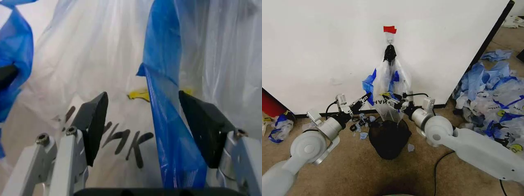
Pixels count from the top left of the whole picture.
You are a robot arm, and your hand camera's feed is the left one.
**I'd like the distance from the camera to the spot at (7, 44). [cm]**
12.3 cm

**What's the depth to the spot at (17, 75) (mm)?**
115 mm

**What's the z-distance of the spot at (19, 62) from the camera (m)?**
0.115 m

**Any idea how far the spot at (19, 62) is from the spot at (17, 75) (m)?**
0.009 m

